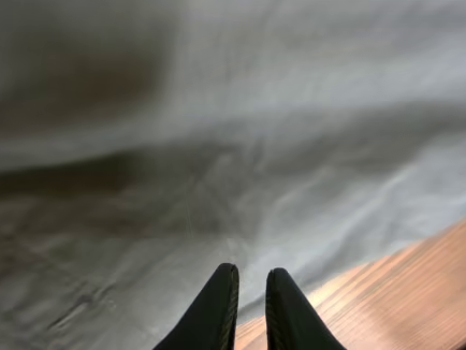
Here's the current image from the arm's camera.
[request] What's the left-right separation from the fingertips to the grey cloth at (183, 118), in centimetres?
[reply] 3.3 cm to the left
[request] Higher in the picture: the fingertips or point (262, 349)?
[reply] the fingertips
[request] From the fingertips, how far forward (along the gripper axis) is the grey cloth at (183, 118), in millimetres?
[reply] 82 mm
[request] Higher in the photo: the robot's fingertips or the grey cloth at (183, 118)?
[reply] the grey cloth at (183, 118)
